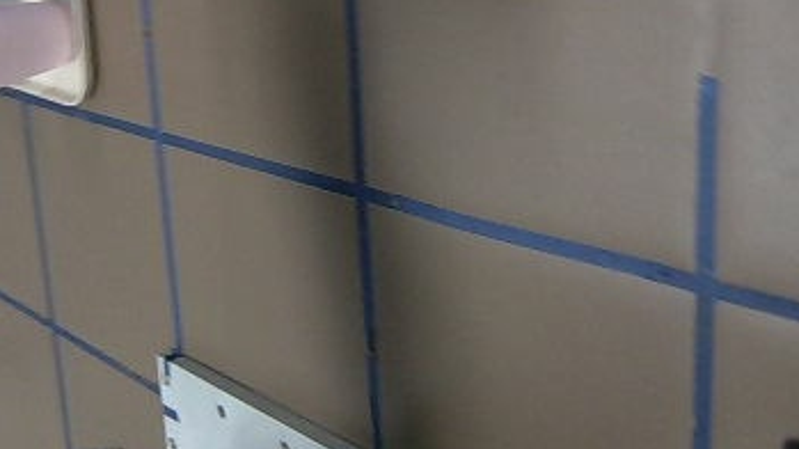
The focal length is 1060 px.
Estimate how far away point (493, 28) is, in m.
0.569
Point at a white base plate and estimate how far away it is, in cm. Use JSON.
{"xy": [223, 418], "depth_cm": 84.9}
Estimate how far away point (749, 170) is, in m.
0.475
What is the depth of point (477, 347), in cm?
62.9
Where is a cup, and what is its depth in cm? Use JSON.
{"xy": [5, 44], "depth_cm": 86.5}
